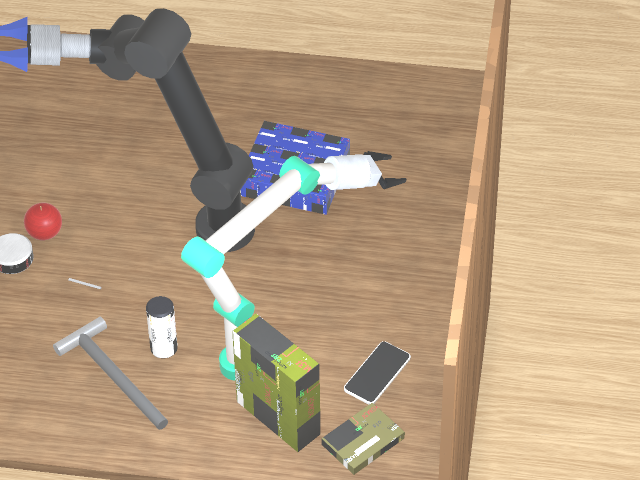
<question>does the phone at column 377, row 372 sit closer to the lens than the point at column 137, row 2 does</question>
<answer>yes</answer>
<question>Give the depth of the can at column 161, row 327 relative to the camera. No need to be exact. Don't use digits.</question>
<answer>four hundred thirty-nine centimetres</answer>
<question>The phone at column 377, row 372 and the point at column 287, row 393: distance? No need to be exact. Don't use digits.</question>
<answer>twenty-eight centimetres</answer>
